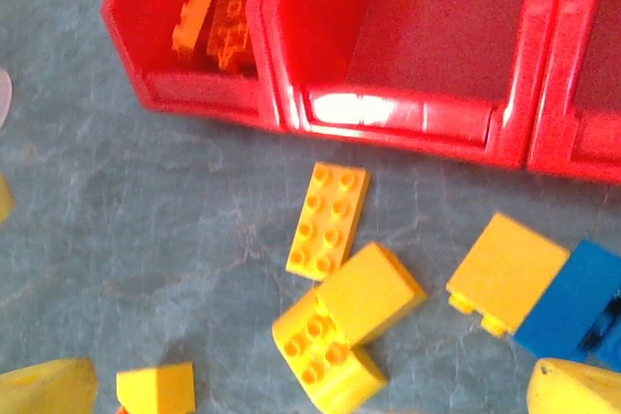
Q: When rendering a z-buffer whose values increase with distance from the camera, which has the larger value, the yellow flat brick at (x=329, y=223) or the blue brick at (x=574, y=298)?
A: The yellow flat brick.
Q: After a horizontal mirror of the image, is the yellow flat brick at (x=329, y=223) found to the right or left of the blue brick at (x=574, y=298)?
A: Right.
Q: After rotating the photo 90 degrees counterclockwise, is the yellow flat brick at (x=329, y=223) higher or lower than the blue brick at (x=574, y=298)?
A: Lower.
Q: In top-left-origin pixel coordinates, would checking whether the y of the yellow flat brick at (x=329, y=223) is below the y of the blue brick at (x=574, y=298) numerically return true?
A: Yes.
